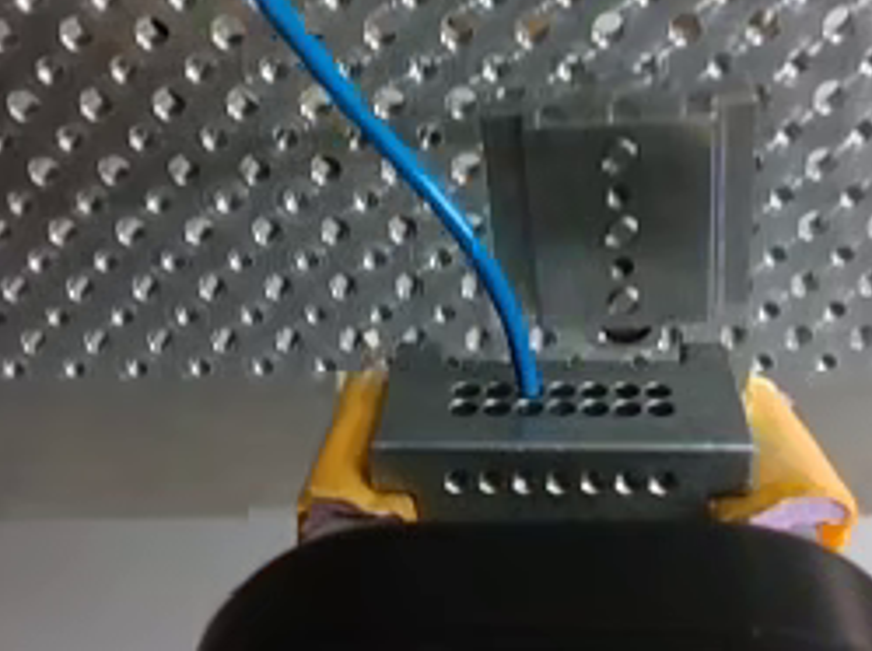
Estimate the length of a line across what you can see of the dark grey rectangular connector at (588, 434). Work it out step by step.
Actual size ≈ 4.0 cm
Endpoints: (376, 434), (747, 434)
Apparent size = 747 − 376 = 371 px
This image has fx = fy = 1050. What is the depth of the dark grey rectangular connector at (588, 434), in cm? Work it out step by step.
Distance = focal length × actual size / apparent size = 1050 × 4.0 / 371 = 11.3 cm
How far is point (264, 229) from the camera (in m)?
0.313
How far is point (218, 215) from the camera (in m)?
0.311
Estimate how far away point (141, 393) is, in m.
0.349
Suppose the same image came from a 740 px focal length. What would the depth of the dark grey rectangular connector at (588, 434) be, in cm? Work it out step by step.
Distance = focal length × actual size / apparent size = 740 × 4.0 / 371 = 8.0 cm
